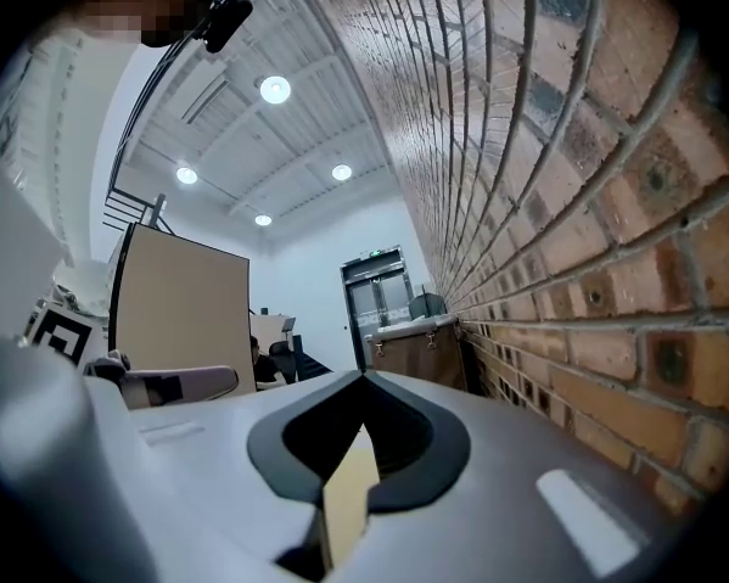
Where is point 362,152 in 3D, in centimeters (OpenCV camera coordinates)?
(-9.0, -407.5, 459.0)

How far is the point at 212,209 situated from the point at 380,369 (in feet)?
22.20

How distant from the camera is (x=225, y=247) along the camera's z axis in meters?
4.83

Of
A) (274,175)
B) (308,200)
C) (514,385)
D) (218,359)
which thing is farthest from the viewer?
(308,200)

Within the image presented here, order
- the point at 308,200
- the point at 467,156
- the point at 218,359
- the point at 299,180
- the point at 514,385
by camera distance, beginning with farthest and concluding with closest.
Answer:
the point at 308,200 → the point at 299,180 → the point at 218,359 → the point at 514,385 → the point at 467,156

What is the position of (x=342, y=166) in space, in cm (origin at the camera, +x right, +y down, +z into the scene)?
(-59.9, -332.5, 426.7)

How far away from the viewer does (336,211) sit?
5.74 metres

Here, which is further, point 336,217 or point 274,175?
point 336,217

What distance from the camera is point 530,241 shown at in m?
0.20

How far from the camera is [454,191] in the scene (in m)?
0.47

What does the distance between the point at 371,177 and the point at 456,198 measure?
242.48 inches

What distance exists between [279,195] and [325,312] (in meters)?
4.16

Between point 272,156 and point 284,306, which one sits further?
point 284,306

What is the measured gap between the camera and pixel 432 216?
104.2 centimetres

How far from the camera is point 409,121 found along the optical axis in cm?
59.2

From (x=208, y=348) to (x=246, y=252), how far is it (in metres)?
5.73

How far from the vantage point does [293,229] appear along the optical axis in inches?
245.61

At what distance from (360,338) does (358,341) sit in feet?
0.32

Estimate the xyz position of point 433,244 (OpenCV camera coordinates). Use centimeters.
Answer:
(58.7, -40.0, 146.3)

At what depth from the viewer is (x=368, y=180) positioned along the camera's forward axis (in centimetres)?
552.7

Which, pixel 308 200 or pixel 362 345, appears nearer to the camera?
pixel 362 345

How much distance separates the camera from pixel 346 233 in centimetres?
549.6

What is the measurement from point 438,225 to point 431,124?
0.61m
